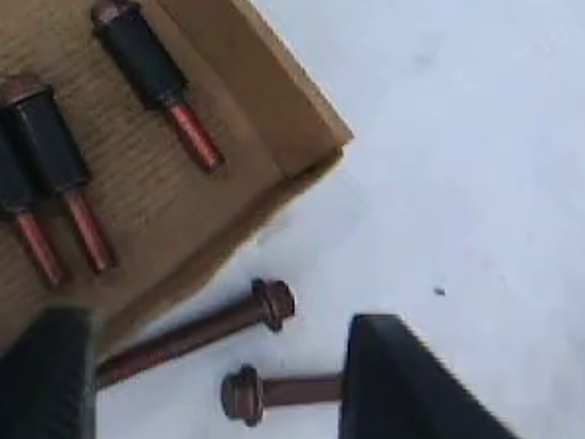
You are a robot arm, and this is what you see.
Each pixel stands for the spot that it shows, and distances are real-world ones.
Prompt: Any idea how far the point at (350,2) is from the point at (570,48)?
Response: Roughly 9.8 cm.

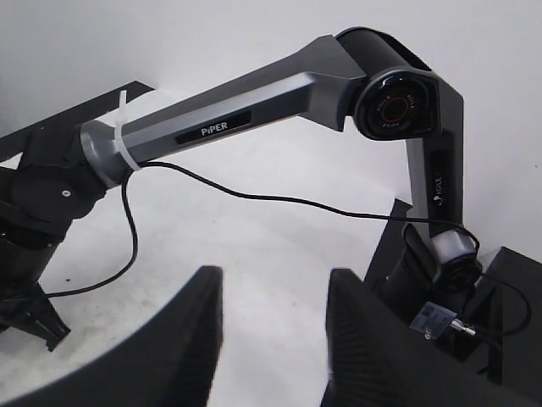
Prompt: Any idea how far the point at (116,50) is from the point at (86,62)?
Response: Roughly 11.0 cm.

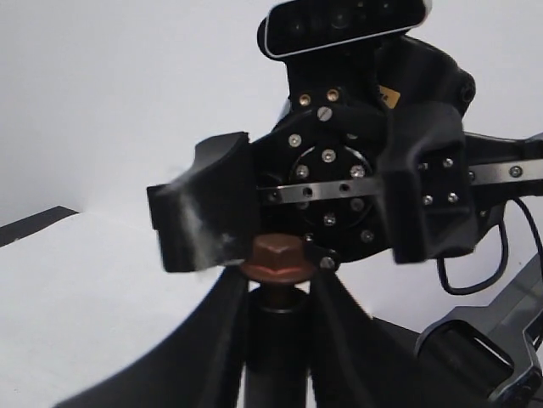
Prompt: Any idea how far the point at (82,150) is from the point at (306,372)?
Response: Roughly 79.4 cm.

